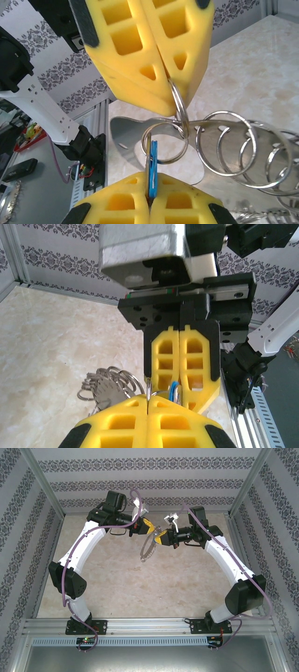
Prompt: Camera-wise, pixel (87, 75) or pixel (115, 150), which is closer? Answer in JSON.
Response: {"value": "pixel (115, 150)"}

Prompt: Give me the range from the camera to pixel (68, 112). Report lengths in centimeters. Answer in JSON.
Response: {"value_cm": 84.0}

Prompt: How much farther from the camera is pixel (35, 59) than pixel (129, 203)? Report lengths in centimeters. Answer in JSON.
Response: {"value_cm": 60.2}

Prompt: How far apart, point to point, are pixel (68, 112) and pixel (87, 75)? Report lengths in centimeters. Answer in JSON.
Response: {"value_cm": 21.2}

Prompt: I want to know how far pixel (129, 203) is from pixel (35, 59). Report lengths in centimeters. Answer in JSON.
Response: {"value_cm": 76.8}

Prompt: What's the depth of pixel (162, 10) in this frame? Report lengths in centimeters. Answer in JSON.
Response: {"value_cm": 6.8}

